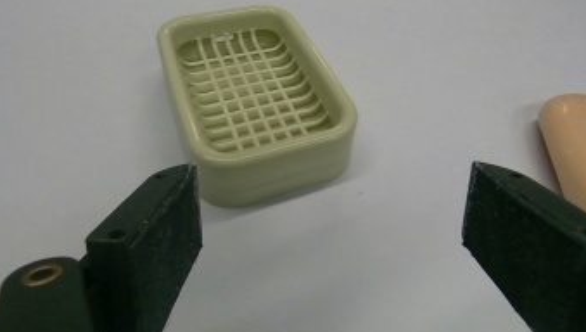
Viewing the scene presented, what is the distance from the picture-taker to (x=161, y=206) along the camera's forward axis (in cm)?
7.7

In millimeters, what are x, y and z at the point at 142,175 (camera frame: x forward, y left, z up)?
(194, 78, -5)

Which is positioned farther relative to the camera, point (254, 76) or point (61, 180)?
point (254, 76)

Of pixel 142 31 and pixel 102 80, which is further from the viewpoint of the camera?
pixel 142 31

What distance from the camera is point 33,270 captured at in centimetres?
6.4

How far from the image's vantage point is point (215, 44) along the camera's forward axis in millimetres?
237

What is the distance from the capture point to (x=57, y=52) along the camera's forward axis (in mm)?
250

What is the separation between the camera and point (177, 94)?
0.614 ft

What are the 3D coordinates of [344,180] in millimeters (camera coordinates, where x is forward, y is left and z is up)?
(199, -27, -8)

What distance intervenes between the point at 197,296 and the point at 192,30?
0.514 feet

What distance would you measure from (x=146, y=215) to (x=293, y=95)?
15.7 cm

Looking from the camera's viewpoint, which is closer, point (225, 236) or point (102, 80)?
point (225, 236)

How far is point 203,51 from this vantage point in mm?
234

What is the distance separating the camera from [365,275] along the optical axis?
0.551 feet

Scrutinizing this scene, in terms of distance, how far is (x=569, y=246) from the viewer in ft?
0.217

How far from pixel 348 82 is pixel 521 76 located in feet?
0.416

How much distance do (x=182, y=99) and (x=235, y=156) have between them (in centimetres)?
4.6

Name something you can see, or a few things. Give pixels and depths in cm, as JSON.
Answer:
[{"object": "dish", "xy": [256, 99], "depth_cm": 21.0}]
